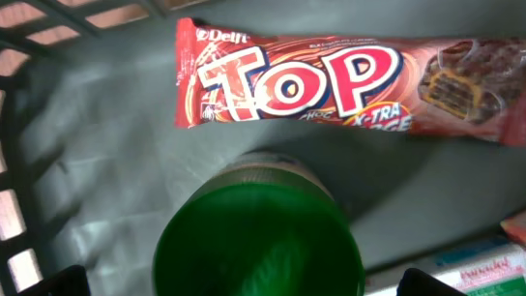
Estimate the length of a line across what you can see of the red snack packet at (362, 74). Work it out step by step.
True size ≈ 4.1 cm
Edge pixels: (360, 125), (364, 37)
Size in pixels = √((364 - 360)² + (125 - 37)²) = 88 px
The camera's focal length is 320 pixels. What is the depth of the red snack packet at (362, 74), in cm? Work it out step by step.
Distance from the camera = focal length · true size / size in pixels = 320 · 4.1 / 88 = 14.9 cm
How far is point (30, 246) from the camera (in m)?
0.178
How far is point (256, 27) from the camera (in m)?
0.163
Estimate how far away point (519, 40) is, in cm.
14.1
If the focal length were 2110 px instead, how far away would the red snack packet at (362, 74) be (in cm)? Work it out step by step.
Distance from the camera = focal length · true size / size in pixels = 2110 · 4.1 / 88 = 98.3 cm
